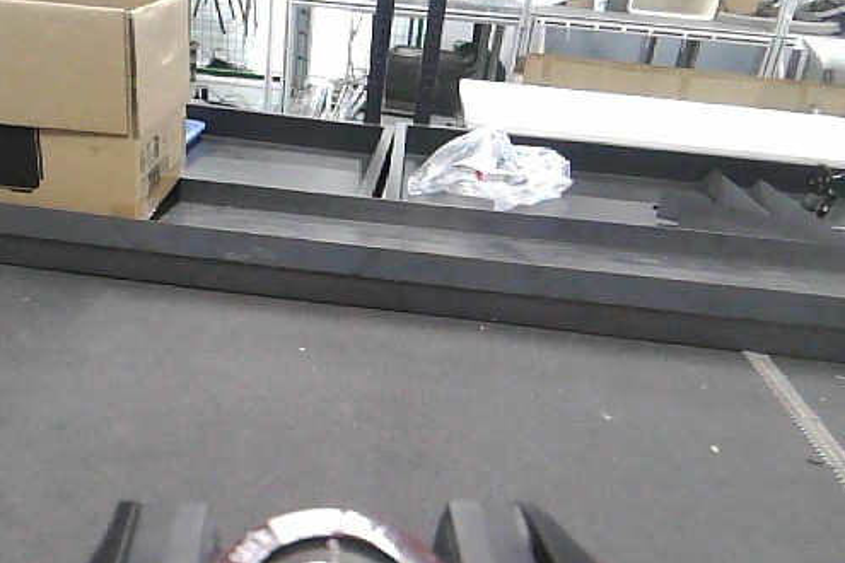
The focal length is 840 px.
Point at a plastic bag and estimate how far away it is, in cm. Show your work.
Location: (480, 164)
Endpoints: (430, 157), (571, 182)
Size in the image = sqrt((571 - 430)**2 + (182 - 157)**2) = 143 px
Real size ~ 27.0 cm
Depth = focal length * real size / size in the image = 840 * 27.0 / 143 = 158.6 cm
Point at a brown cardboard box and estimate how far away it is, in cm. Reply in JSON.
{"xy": [2, 87], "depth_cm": 91.5}
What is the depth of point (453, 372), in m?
0.839
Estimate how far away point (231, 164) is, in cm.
165.7
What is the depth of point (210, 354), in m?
0.841
